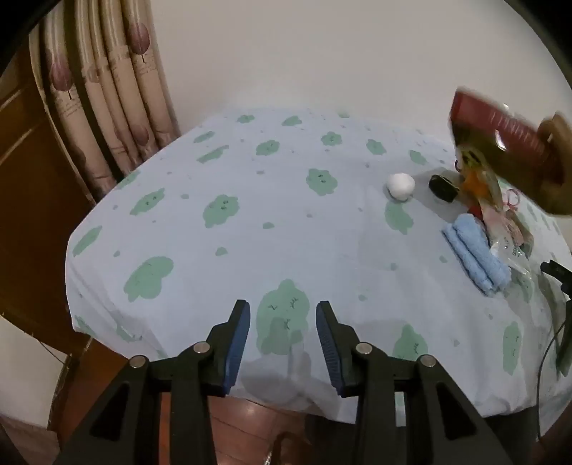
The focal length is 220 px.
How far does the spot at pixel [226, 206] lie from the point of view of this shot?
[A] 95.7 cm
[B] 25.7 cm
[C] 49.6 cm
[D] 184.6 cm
[B] 25.7 cm

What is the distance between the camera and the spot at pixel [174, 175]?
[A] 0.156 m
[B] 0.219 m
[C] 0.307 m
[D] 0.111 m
[C] 0.307 m

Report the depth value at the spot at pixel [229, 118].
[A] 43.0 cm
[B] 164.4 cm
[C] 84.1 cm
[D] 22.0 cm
[A] 43.0 cm

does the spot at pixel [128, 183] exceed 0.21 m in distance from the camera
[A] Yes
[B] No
[A] Yes

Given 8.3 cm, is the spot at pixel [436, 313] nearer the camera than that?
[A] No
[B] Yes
[A] No

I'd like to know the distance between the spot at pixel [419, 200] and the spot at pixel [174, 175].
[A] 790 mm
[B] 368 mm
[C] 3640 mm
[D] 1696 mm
[B] 368 mm

